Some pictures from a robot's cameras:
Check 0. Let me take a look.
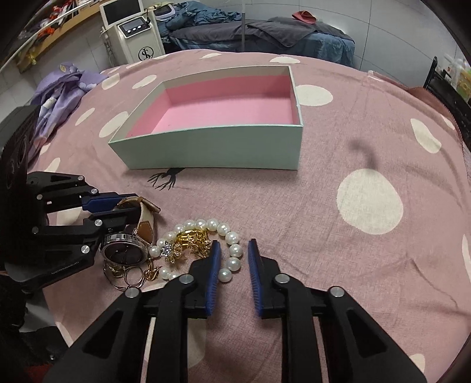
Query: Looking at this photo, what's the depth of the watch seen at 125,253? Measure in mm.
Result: approximately 118 millimetres
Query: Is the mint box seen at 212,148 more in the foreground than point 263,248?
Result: no
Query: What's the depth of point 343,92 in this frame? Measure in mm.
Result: approximately 210 millimetres
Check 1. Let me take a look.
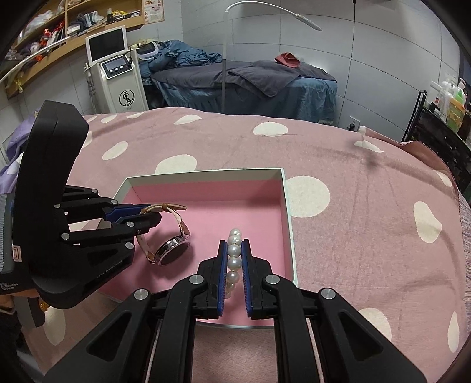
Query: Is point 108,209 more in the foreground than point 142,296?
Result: no
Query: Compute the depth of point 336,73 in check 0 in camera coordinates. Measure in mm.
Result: approximately 239 millimetres
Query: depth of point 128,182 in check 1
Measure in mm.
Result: approximately 208 millimetres
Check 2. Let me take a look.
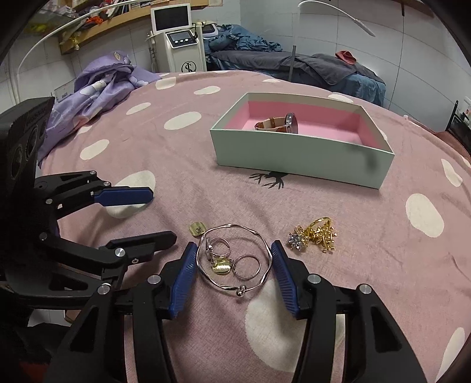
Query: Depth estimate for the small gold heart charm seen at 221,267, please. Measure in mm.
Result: approximately 123 millimetres
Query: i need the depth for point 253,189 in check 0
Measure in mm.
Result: approximately 151 millimetres
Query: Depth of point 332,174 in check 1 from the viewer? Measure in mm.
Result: approximately 227 millimetres
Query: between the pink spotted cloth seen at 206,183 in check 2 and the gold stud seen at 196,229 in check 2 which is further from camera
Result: the pink spotted cloth
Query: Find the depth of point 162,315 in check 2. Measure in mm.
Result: approximately 62 millimetres
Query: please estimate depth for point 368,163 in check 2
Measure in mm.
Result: approximately 142 millimetres
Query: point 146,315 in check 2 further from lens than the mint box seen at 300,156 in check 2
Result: no
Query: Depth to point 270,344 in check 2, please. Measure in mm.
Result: approximately 79 millimetres
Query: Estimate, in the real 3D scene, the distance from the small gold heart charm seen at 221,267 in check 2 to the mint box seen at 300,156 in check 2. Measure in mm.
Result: approximately 126 millimetres
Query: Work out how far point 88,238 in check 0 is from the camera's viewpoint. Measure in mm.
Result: approximately 99 millimetres
